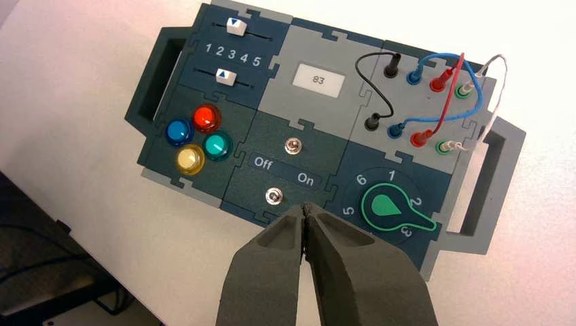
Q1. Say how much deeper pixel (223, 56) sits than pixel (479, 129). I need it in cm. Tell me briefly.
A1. Around 5.3cm, I think.

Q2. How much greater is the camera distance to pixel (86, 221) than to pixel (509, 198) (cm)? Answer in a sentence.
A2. That's about 11.5cm.

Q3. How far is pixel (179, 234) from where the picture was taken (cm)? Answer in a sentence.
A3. The depth is 36.9cm.

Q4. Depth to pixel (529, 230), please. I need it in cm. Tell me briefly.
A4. About 28.3cm from the camera.

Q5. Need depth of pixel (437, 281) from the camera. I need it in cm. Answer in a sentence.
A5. The depth is 29.3cm.

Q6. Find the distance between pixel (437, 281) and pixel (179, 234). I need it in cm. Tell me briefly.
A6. Around 30.2cm, point to point.

